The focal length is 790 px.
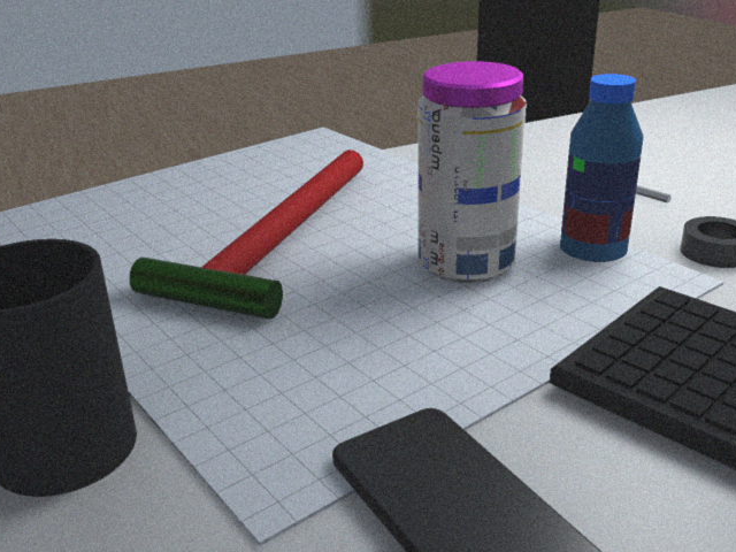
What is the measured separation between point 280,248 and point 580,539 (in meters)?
0.356

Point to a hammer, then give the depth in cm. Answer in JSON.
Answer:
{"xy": [245, 253], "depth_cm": 58.4}

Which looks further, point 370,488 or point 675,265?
point 675,265

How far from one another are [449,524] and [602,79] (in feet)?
1.133

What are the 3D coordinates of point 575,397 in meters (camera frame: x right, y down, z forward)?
(0.119, 0.070, 0.460)

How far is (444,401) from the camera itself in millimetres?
455

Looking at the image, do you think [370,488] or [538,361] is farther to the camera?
[538,361]

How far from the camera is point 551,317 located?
53.3cm

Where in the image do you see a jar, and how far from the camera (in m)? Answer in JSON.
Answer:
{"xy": [469, 169], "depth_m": 0.531}

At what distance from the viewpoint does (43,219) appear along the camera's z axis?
0.704 meters

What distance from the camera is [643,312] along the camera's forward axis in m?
0.504

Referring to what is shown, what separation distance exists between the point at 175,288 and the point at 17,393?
7.49 inches

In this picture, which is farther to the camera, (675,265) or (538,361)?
(675,265)

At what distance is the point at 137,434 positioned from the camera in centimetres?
44.0

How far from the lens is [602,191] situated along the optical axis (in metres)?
0.575

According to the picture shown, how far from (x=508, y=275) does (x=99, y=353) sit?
311 mm

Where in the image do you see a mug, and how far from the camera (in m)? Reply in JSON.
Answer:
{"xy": [39, 363], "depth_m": 0.364}

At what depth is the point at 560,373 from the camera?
456 mm

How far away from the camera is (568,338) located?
51.0 centimetres

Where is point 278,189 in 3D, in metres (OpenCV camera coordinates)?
(-0.085, -0.082, 0.751)
